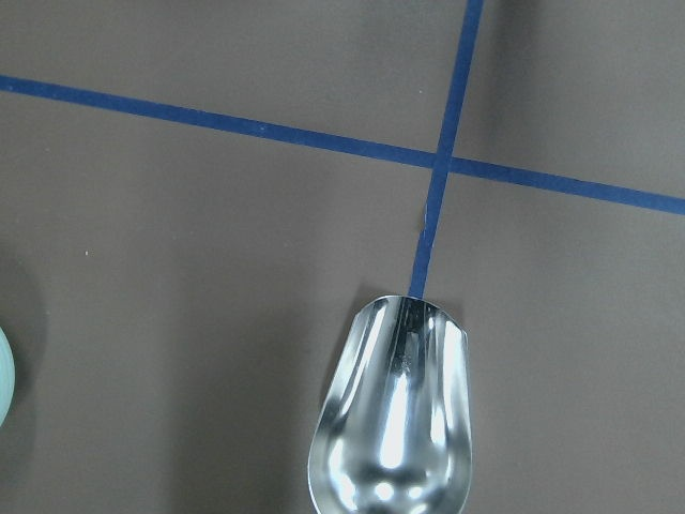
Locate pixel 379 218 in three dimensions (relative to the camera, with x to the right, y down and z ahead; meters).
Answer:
(0.023, -0.024, 0.321)

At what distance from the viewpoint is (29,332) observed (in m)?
0.34

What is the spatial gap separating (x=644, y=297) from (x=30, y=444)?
16.64 inches

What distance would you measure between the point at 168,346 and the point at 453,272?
0.20 m

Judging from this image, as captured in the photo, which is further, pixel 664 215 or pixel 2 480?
pixel 2 480

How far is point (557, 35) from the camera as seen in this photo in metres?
0.31

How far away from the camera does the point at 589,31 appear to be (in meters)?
0.31

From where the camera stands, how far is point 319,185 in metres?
0.32

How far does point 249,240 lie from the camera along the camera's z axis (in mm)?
326

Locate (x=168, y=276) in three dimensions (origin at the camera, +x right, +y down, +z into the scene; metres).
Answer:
(-0.116, 0.014, 0.329)

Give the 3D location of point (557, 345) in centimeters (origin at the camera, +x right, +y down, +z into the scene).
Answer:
(13.9, 5.9, 32.2)

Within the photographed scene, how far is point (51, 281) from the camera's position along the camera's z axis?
332 millimetres

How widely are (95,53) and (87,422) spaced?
24.7cm

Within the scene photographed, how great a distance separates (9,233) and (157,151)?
4.58 inches

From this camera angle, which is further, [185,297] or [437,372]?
[185,297]

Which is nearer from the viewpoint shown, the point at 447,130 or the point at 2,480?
the point at 447,130

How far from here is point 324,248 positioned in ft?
1.06

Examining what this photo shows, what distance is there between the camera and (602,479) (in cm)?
32.5

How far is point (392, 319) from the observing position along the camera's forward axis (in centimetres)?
31.2

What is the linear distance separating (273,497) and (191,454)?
2.48 inches

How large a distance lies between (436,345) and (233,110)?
0.649 feet
